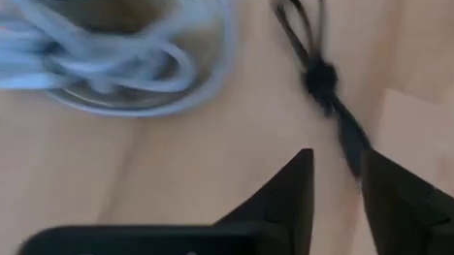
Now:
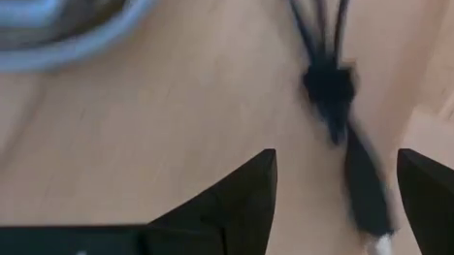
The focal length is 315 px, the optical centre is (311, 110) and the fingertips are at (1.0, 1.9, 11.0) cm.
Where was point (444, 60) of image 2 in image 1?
[407, 51]
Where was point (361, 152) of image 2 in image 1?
[348, 123]
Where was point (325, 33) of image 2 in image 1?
[312, 41]
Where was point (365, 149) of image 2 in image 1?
[352, 122]
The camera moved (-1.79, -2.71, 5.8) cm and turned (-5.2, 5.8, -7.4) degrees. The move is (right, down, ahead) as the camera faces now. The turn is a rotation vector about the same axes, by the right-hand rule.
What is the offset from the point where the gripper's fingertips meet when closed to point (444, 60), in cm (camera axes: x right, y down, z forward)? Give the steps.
Same point in image 1: (407, 51)
Lens distortion: small
Without the rotation = (407, 51) rotated by (5.2, -5.8, 7.4) degrees = (383, 34)
Disparity in x = 383 - 444 = -61 px
Pixels from centre = 383 - 311 = 72 px
Depth = (focal length · move right - pixels from centre · move ahead) / disparity = (315 · (-1.79) - 72 · 5.8) / (-61) = (-563.85 - 417.6) / (-61) = -981.45 / (-61) = 16.1 cm
Right of the camera = (x - centre x) · depth / focal length = (444 - 311) · 16.1 / 315 = 6.8 cm
Down from the camera = (y - centre y) · depth / focal length = (60 - 110) · 16.1 / 315 = -2.6 cm
Offset = (right, down, depth) - fingertips = (6.8, -2.6, 16.1) - (1.0, 1.9, 11.0) = (5.8, -4.5, 5.1) cm
Is that point where the fingertips would close? no
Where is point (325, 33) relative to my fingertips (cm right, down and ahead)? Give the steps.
Same point in image 1: (312, 41)
Lens distortion: small
Without the rotation = (312, 41) rotated by (5.2, -5.8, 7.4) degrees = (291, 9)
Disparity in x = 291 - 325 = -34 px
Pixels from centre = 291 - 311 = -20 px
Depth = (focal length · move right - pixels from centre · move ahead) / disparity = (315 · (-1.79) - (-20) · 5.8) / (-34) = (-563.85 - (-116)) / (-34) = -447.85 / (-34) = 13.2 cm
Right of the camera = (x - centre x) · depth / focal length = (325 - 311) · 13.2 / 315 = 0.6 cm
Down from the camera = (y - centre y) · depth / focal length = (33 - 110) · 13.2 / 315 = -3.2 cm
Offset = (right, down, depth) - fingertips = (0.6, -3.2, 13.2) - (1.0, 1.9, 11.0) = (-0.4, -5.1, 2.2) cm
Is that point where the fingertips would close? no
